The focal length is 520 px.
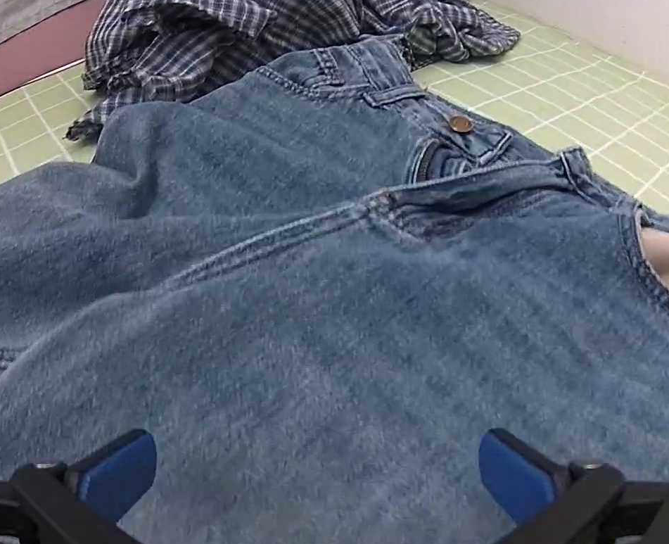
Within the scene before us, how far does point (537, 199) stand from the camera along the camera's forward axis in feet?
0.831

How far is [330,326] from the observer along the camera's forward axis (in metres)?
0.198

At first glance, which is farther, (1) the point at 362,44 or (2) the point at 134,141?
(1) the point at 362,44

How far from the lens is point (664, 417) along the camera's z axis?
173 mm

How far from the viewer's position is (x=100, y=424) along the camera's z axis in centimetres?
15.9

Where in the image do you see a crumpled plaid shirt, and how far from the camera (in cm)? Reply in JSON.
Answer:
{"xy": [255, 13], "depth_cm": 33.7}

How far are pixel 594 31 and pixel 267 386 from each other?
0.572 meters

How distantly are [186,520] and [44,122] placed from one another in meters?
0.352

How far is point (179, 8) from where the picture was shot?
1.060ft

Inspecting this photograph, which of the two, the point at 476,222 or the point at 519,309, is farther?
the point at 476,222

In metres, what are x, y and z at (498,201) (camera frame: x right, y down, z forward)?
(0.082, -0.036, 0.253)

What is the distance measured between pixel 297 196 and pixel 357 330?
0.087m

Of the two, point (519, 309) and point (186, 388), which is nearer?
point (186, 388)

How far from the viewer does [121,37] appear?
1.112 feet

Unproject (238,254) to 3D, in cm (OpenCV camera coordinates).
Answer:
(-3.8, -0.7, 20.8)

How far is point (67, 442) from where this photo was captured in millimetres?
153

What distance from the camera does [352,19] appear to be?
39.3cm
